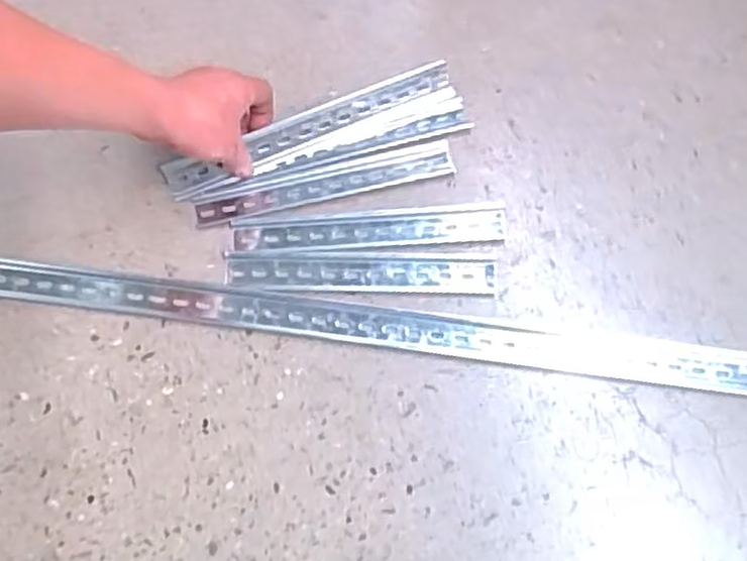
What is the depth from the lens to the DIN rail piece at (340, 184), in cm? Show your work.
Edges: (195, 213), (451, 155)
Physical size across the view: about 24.1 cm
Apparent size = sqrt((451 - 195)^2 + (213 - 155)^2) = 262 px
Focal length: about 720 px
Depth = focal length * physical size / apparent size = 720 * 24.1 / 262 = 66.2 cm
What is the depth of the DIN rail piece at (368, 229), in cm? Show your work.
Edges: (232, 236), (505, 221)
Physical size across the view: about 24.4 cm
Apparent size = sqrt((505 - 232)^2 + (236 - 221)^2) = 273 px
Depth = focal length * physical size / apparent size = 720 * 24.4 / 273 = 64.4 cm
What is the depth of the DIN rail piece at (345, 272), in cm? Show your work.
Edges: (225, 270), (496, 274)
Physical size across the view: about 23.7 cm
Apparent size = sqrt((496 - 225)^2 + (274 - 270)^2) = 271 px
Depth = focal length * physical size / apparent size = 720 * 23.7 / 271 = 63.0 cm
